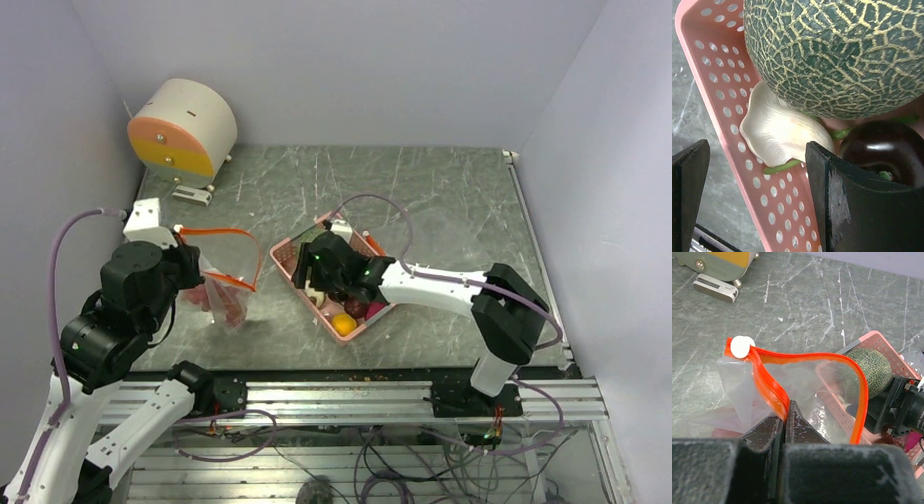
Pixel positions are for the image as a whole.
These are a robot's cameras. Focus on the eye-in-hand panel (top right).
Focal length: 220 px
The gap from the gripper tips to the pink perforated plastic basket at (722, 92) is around 0.055 m.
